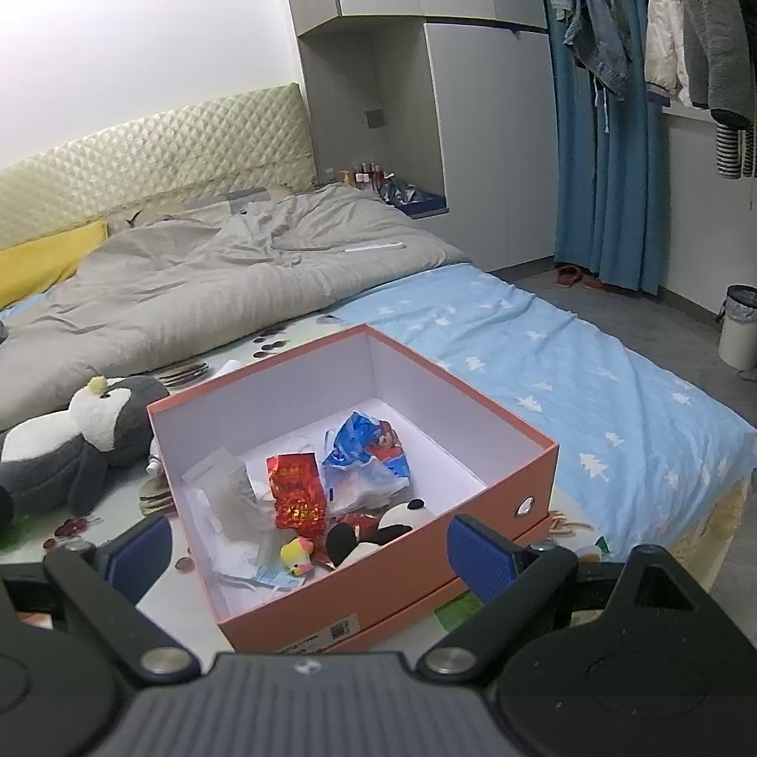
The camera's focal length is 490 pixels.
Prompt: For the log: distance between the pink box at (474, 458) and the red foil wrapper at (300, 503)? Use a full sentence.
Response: Measured in 3D, the distance from the pink box at (474, 458) to the red foil wrapper at (300, 503) is 19.6cm.

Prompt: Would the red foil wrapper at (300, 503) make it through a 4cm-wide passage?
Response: no

